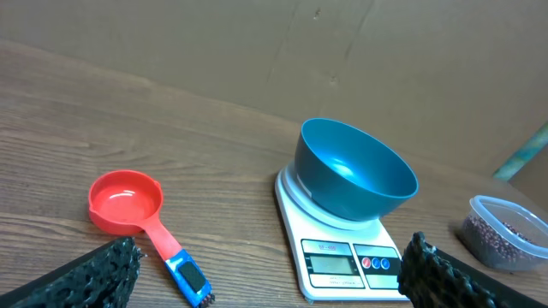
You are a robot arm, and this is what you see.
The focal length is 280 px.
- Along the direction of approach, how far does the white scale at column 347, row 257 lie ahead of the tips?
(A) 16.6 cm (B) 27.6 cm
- (A) 16.6 cm
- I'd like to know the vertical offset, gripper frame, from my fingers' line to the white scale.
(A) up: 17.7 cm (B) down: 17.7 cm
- (B) down: 17.7 cm
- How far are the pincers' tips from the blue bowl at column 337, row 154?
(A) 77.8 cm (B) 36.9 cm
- (B) 36.9 cm
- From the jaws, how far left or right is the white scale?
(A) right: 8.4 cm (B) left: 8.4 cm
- (A) right: 8.4 cm
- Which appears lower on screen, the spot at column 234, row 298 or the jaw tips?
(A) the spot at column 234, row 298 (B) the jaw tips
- (A) the spot at column 234, row 298
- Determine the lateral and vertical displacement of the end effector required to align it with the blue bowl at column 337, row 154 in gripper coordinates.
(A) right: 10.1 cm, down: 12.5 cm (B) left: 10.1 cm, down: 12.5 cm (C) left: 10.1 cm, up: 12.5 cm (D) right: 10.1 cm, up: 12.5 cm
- (A) right: 10.1 cm, down: 12.5 cm
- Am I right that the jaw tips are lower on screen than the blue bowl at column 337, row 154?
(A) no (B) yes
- (B) yes
